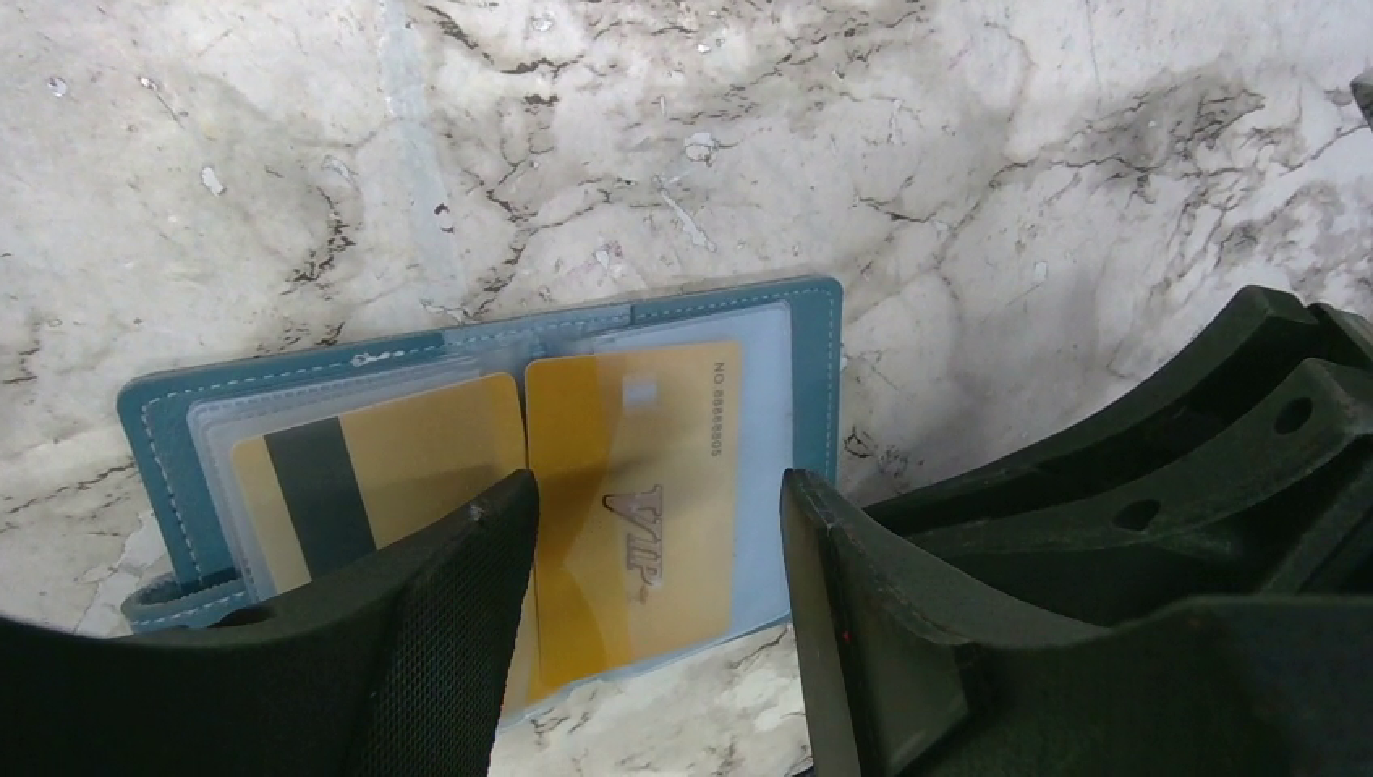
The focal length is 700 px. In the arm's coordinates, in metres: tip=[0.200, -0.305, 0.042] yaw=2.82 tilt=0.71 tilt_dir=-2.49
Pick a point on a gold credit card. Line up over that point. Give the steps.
Gold credit card: pixel (637, 408)
Going straight down, the gripper lands at: (623, 452)
Error right in the picture ≈ 0.004 m
Error up in the picture ≈ 0.010 m
Picture right, in the arm's axes = (cos(yaw), sin(yaw)) = (cos(2.82), sin(2.82)) = (-0.949, 0.316)
Picture up, in the arm's axes = (-sin(yaw), cos(yaw)) = (-0.316, -0.949)
Move = error right · picture right + error up · picture up = 0.004 · (-0.949, 0.316) + 0.010 · (-0.316, -0.949) = (-0.007, -0.008) m
New position = tip + move = (0.200, -0.305) + (-0.007, -0.008) = (0.193, -0.313) m
Distance to move = √((-0.007)² + (-0.008)²) = 0.011 m
Already lined up (within 0.02 m)? 0.011 < 0.02, so yes
